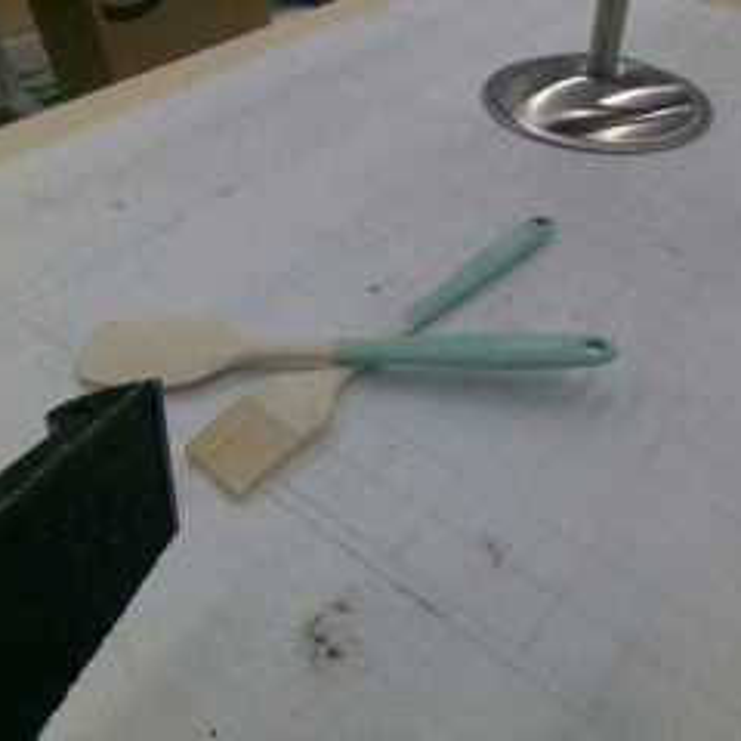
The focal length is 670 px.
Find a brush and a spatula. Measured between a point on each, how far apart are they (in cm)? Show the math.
Brush: pixel (270, 424), depth ≈ 23.7 cm
Spatula: pixel (177, 350), depth ≈ 27.3 cm
Offset across the image ≈ 5.4 cm
Depth offset = 27.3 − 23.7 = 3.6 cm
Total distance = √(offset across the image² + depth offset²) = √(5.4² + 3.6²) = 6.5 cm
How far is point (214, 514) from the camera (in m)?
0.219
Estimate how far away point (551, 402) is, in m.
0.254
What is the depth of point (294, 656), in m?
0.187
